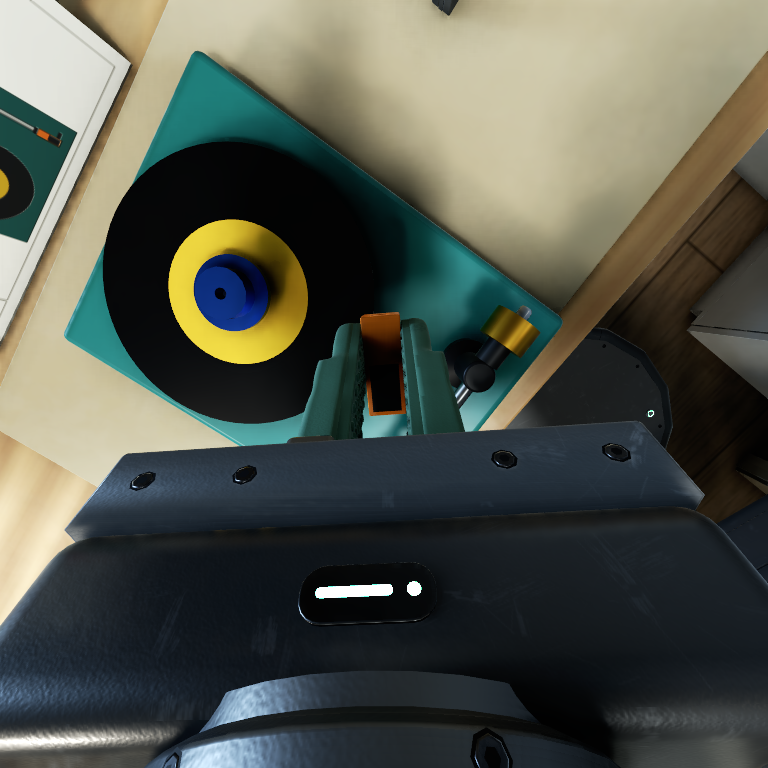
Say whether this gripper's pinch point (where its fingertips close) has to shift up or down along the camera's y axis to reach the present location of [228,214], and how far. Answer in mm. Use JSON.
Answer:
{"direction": "up", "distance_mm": 85}

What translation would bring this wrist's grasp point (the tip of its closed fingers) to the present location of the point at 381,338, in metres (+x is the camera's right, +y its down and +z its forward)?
(-0.001, 0.000, -0.012)

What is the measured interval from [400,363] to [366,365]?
0.046 feet

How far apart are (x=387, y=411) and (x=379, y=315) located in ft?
0.13

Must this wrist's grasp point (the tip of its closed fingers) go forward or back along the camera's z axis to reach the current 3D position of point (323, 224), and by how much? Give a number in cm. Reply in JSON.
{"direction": "forward", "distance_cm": 6.5}

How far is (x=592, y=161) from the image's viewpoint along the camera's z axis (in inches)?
10.73

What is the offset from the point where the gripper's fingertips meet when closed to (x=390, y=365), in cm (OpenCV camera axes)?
(0.3, 1.1, -1.0)

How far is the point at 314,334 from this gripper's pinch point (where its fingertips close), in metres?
0.09

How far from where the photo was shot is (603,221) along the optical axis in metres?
0.28

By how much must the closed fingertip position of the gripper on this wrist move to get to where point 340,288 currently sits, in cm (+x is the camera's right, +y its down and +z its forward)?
(-2.7, -4.2, 7.3)

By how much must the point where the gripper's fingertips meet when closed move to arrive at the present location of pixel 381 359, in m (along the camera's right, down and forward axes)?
(-0.001, 0.009, -0.010)

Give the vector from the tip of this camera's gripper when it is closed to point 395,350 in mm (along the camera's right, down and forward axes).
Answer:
(5, 5, -11)

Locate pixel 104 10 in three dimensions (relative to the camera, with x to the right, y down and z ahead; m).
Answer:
(-0.200, -0.267, 0.266)

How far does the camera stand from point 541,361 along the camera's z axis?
1.039ft

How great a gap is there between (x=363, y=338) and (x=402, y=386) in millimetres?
26

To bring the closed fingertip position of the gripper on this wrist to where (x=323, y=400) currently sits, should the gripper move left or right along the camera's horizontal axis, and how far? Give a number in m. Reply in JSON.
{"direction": "left", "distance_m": 0.018}

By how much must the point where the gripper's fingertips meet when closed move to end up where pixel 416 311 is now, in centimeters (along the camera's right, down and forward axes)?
(2.3, -3.3, 10.0)

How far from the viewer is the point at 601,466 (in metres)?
0.07

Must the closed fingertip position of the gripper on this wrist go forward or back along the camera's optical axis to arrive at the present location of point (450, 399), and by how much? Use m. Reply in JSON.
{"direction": "back", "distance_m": 0.055}

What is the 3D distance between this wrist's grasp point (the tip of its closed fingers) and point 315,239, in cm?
10.6
